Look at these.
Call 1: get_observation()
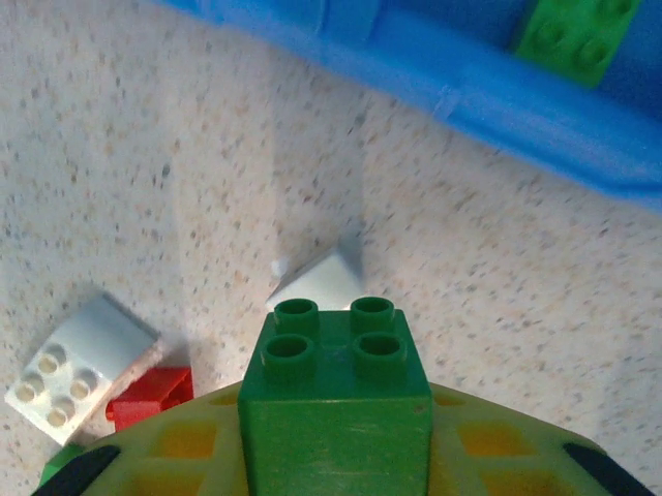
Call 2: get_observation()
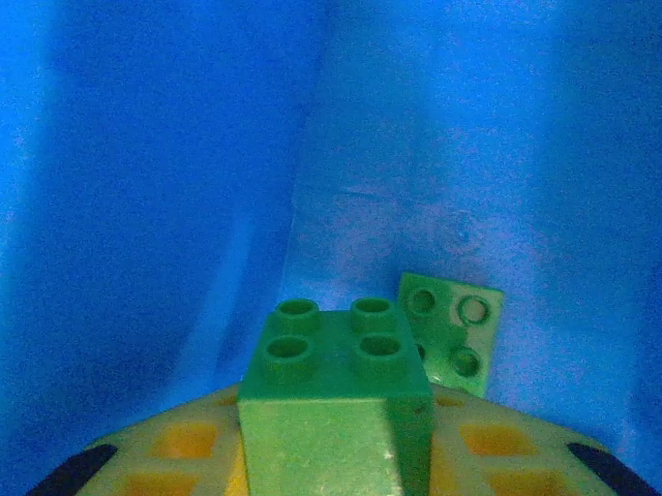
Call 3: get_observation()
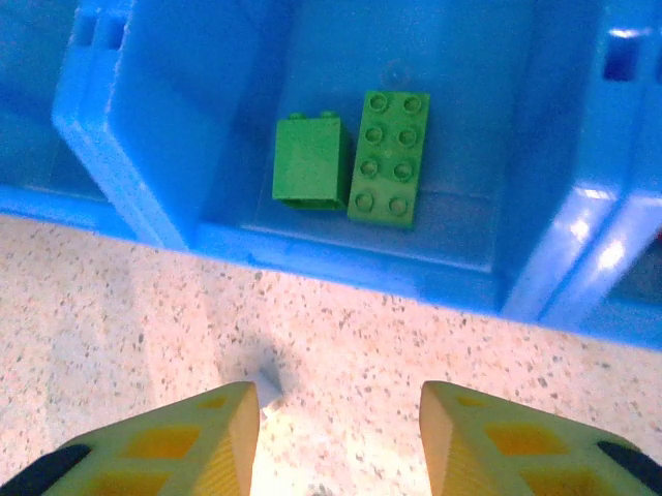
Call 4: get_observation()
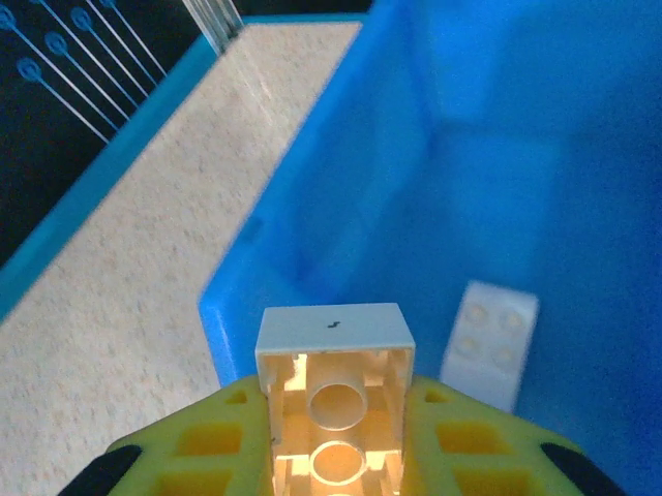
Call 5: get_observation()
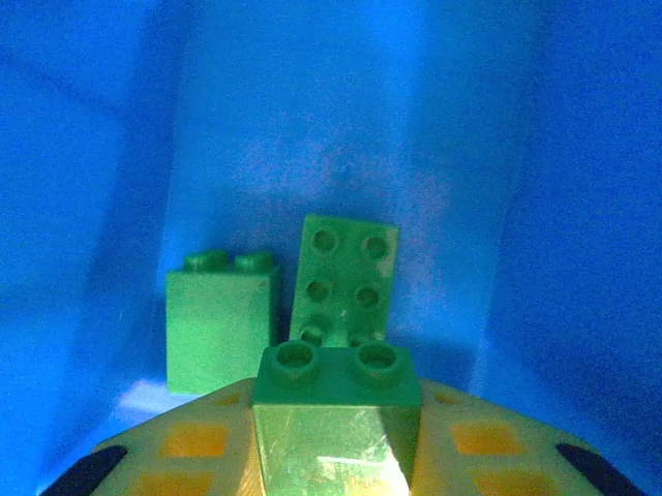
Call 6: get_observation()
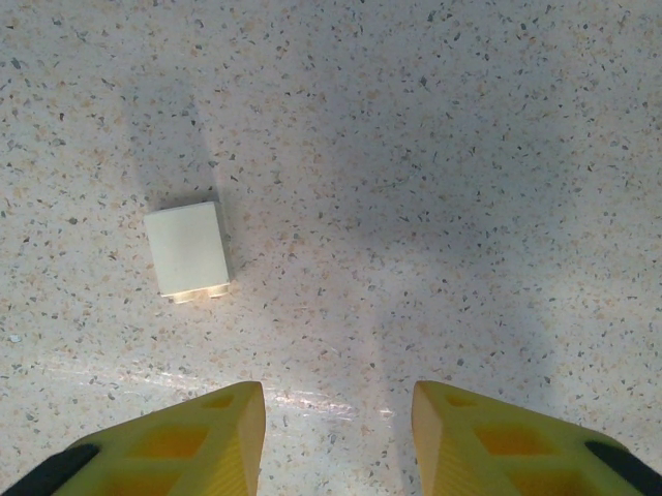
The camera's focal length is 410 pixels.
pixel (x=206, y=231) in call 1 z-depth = 175 mm
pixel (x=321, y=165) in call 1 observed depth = 170 mm
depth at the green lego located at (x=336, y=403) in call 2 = 63 mm
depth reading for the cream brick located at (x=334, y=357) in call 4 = 78 mm
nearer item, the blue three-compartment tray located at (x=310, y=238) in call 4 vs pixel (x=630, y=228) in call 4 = the blue three-compartment tray located at (x=310, y=238) in call 4
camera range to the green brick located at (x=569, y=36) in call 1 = 138 mm
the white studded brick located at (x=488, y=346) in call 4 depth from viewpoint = 180 mm
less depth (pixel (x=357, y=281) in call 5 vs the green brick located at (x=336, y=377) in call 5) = the green brick located at (x=336, y=377) in call 5
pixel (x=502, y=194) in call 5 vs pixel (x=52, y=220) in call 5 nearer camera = pixel (x=52, y=220) in call 5
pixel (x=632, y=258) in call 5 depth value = 86 mm
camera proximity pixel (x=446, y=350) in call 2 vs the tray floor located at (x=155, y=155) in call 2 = the tray floor located at (x=155, y=155) in call 2
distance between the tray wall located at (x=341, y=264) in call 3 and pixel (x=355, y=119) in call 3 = 94 mm
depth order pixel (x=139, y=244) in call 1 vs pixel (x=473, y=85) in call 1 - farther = pixel (x=139, y=244) in call 1
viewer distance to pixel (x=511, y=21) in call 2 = 145 mm
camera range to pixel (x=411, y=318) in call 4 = 223 mm
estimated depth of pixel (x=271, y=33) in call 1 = 130 mm
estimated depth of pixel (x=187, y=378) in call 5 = 122 mm
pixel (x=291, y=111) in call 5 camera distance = 148 mm
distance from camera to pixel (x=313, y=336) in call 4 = 81 mm
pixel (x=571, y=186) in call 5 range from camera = 114 mm
